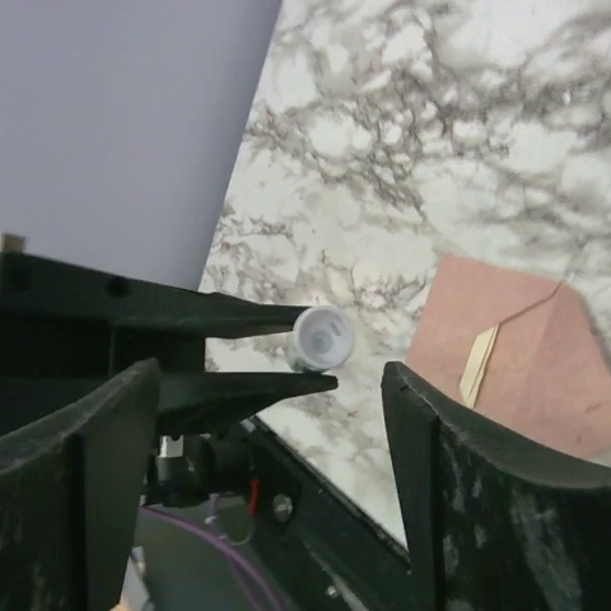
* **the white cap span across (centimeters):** 2
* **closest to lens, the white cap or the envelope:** white cap
